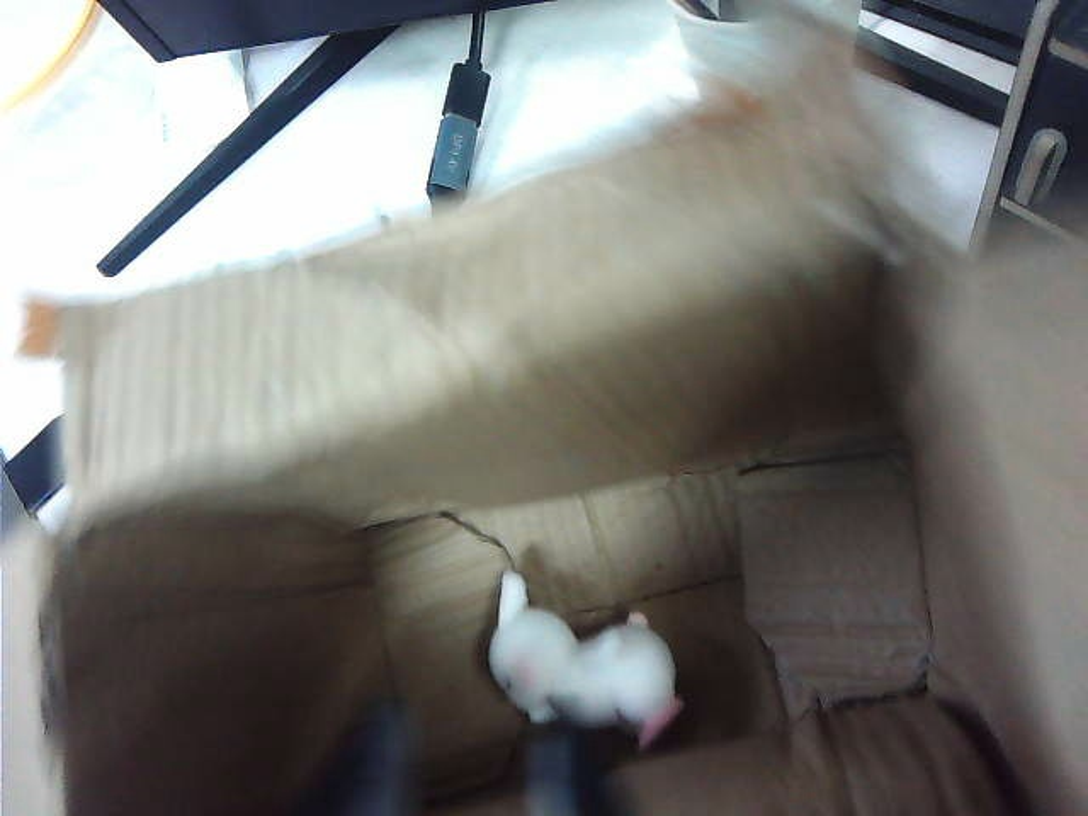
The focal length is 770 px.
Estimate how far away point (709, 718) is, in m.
0.239
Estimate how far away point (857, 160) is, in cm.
14.3
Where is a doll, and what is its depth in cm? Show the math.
Location: (580, 668)
Edges: (491, 636), (676, 698)
Size in the image = √((676 - 491)² + (698 - 636)²) = 195 px
True size ≈ 6.5 cm
Distance from the camera = focal length · true size / size in the image = 770 · 6.5 / 195 = 25.7 cm
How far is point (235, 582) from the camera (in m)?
0.226
